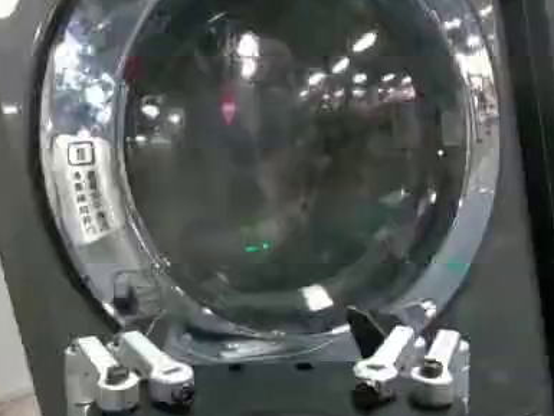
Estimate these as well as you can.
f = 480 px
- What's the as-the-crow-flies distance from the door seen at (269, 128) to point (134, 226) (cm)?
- Around 19.7 centimetres.
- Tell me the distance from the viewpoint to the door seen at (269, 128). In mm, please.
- Around 566 millimetres.
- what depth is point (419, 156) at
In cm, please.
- Around 63.4 centimetres.
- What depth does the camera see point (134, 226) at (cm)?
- Around 48.2 centimetres.
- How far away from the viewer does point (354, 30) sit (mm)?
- Around 579 millimetres.
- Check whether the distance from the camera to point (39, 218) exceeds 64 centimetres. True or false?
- False.
